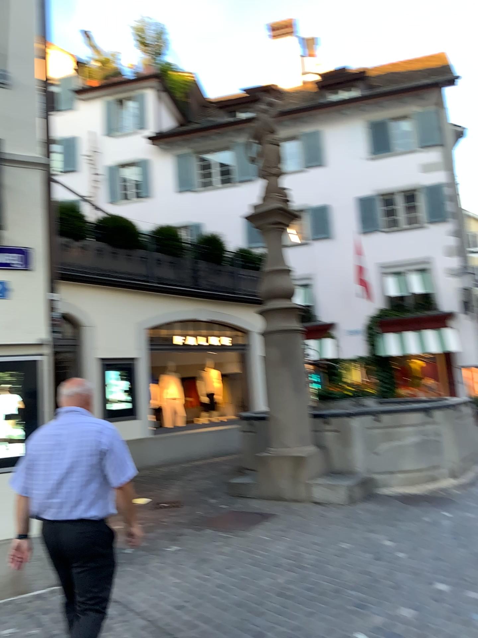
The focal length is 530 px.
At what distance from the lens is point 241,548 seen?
15.2ft

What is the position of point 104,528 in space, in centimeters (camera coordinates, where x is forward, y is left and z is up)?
(279, 70, -114)

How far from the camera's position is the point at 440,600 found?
3535mm

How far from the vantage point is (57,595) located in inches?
158

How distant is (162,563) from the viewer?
4.44m

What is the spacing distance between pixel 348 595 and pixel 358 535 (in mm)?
1152

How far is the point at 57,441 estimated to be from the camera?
9.00 ft

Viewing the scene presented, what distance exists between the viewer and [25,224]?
15.5 feet

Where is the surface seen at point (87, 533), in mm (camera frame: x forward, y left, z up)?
(2691, 768, -1126)

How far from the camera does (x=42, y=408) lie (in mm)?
4688

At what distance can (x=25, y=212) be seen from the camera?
4723mm

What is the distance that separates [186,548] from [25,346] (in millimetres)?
2282

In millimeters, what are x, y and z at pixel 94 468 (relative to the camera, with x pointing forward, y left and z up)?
(2779, 754, -822)

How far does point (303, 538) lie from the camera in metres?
4.80
